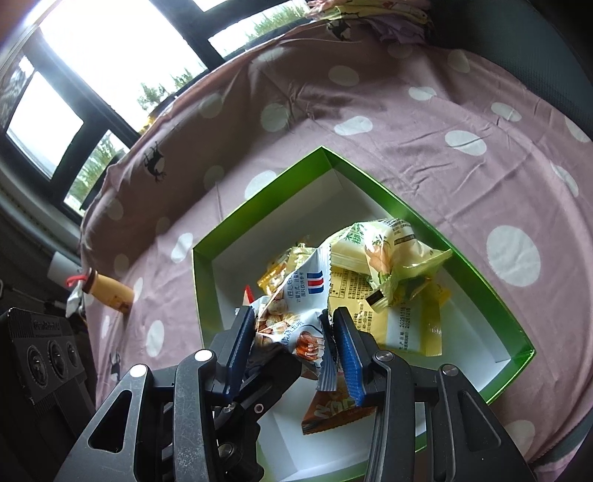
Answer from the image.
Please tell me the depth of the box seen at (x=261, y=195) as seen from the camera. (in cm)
25.0 centimetres
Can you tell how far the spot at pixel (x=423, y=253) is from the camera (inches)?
5.0 inches
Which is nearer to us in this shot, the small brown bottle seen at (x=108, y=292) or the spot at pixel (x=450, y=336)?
the spot at pixel (x=450, y=336)
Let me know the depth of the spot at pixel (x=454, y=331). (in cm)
14.5 centimetres
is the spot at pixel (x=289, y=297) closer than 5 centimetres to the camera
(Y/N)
N
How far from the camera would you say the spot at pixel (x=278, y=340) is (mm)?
94 millimetres
